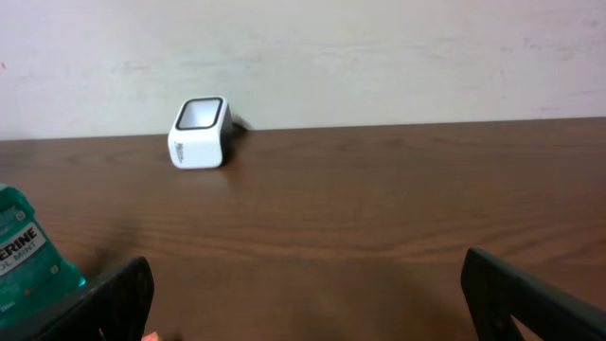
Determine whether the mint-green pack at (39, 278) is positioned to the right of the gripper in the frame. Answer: no
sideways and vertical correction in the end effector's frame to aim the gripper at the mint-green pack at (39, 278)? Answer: left: 22.5 cm, down: 12.2 cm
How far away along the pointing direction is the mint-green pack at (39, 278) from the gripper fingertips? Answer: about 12.6 cm
